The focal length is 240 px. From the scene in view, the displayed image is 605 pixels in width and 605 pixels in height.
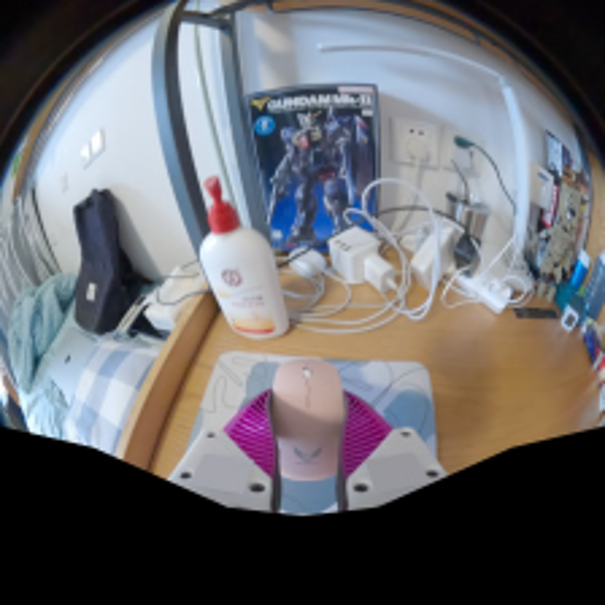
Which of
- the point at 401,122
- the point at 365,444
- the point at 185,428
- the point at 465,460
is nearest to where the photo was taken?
the point at 365,444

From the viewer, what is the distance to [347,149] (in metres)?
0.287

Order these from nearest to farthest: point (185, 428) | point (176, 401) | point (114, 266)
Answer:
point (185, 428)
point (176, 401)
point (114, 266)

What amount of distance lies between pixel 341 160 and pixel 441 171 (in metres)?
0.198

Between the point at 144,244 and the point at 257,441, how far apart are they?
75.3cm

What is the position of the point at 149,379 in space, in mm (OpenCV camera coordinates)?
(-187, 95, 231)

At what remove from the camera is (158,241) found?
0.596 m

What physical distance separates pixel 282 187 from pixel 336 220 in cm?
10.3

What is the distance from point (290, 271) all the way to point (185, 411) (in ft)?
0.927

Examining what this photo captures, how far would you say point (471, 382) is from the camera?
22.1 centimetres

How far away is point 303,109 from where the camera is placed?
0.820ft

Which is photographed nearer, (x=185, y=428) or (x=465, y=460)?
(x=465, y=460)

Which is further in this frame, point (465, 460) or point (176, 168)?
point (176, 168)

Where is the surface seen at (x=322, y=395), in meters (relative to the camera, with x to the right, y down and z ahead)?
(0.011, 0.053, 0.126)

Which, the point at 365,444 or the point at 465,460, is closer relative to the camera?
the point at 365,444

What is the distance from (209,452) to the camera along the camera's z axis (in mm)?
76

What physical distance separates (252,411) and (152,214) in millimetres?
652

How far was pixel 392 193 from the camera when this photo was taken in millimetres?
381

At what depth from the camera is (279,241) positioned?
16.72 inches

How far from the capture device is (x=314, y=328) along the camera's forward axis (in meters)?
0.316

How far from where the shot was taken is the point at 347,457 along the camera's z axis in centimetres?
7.8

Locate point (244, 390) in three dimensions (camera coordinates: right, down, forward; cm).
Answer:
(-6.9, 10.4, 25.9)

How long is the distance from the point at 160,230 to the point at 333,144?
536mm
